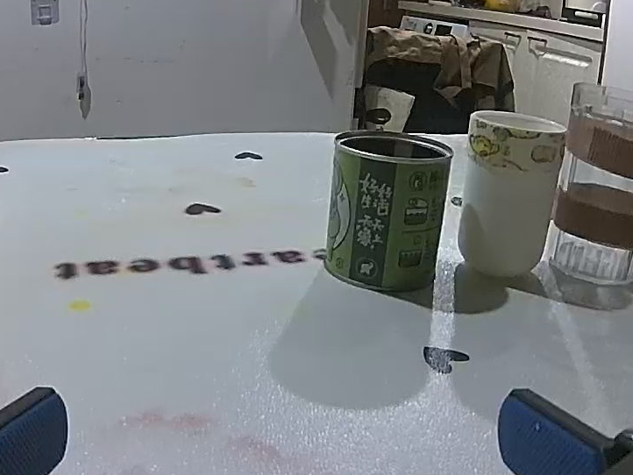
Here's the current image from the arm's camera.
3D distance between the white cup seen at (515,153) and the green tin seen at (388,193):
84 millimeters
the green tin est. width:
68 millimeters
